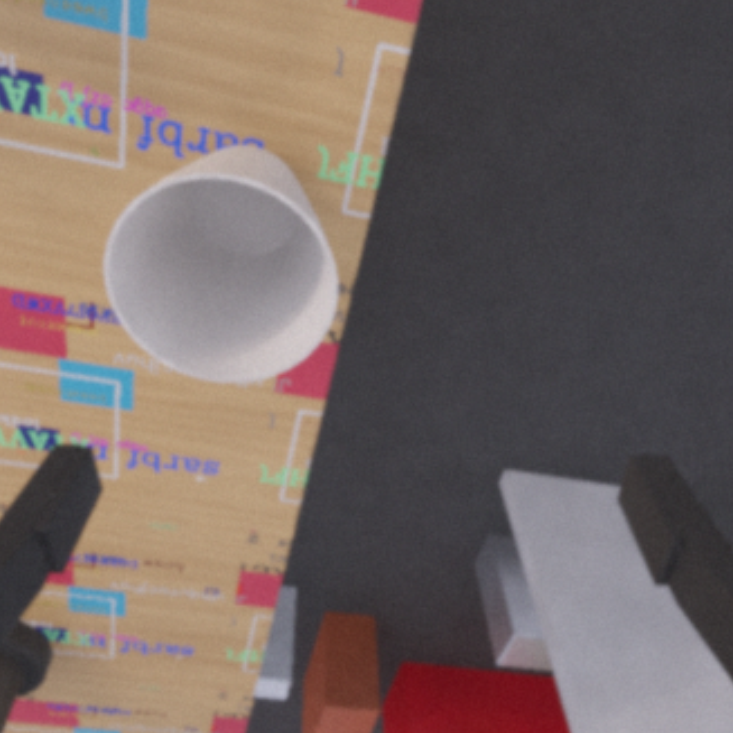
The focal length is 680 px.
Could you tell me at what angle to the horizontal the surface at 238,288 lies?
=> 79°.
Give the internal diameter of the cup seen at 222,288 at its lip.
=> 8.3 centimetres.
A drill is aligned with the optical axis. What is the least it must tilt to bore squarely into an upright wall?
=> 56°.
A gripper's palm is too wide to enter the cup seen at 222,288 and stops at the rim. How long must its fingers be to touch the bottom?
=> 8.4 centimetres.
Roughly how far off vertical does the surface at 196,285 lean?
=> 11°.
